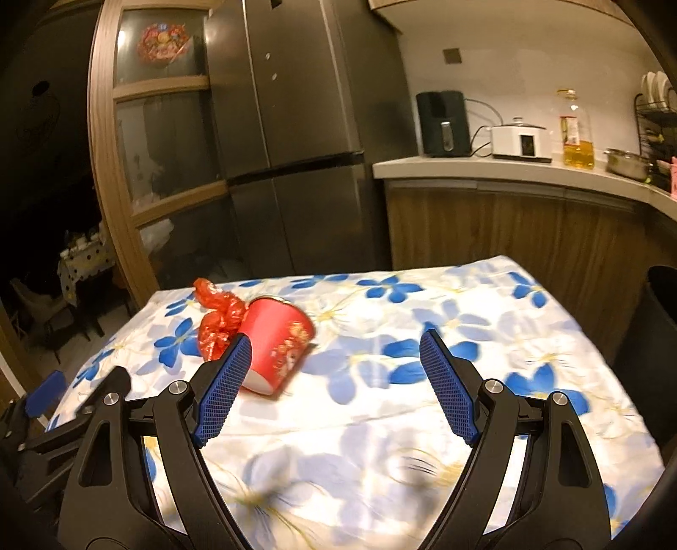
In this photo, of the spot at x=309, y=144 and the table at x=374, y=437, the more distant one is the spot at x=309, y=144.
Of the spot at x=480, y=416 and the spot at x=538, y=168, nearest the camera position is the spot at x=480, y=416.
Of the spot at x=328, y=406 and the spot at x=368, y=334, the shallower in depth is the spot at x=328, y=406.
Looking through the camera, the spot at x=507, y=126 is about 68 cm away.
By my estimate, the spot at x=293, y=81 is 68 cm from the camera.
A string stretched from the table at x=374, y=437 to the spot at x=368, y=334 would measure 13 cm.
